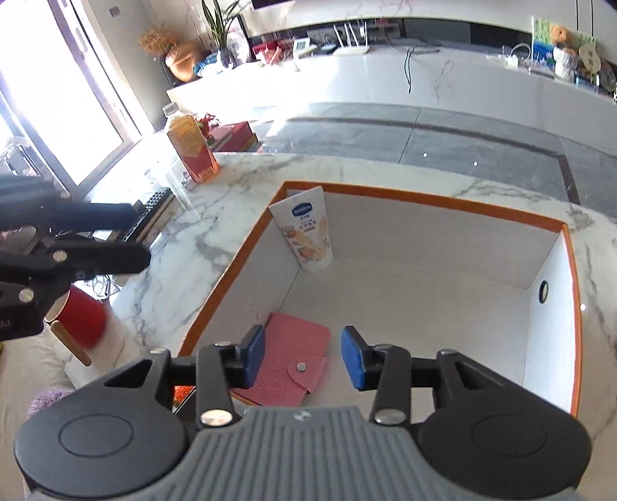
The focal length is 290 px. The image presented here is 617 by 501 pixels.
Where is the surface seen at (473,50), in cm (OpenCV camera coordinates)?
(92.4, -114.1, 119.1)

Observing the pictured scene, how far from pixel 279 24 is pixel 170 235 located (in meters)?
1.812

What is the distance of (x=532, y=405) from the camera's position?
0.050 metres

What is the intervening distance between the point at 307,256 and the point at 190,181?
0.392 meters

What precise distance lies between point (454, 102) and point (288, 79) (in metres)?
1.000

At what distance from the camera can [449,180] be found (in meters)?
0.431

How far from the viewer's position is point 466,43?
1233 mm

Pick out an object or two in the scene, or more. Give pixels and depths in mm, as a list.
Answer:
- white marble table [237, 182]: 565 mm
- red cylinder [81, 319]: 362 mm
- red-and-gold carton [193, 148]: 543 mm

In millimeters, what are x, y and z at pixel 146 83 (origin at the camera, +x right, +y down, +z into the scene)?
(-1445, -1522, 2057)

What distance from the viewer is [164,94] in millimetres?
2234

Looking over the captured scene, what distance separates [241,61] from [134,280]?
197.8 centimetres

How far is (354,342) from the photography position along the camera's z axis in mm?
101

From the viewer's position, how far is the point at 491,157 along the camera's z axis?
1.038 metres

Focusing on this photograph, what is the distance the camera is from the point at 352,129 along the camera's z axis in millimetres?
1428

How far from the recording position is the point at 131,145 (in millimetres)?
2294

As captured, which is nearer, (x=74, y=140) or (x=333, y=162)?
(x=333, y=162)

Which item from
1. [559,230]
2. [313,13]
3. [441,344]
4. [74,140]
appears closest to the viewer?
[559,230]

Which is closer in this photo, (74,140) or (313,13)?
(313,13)
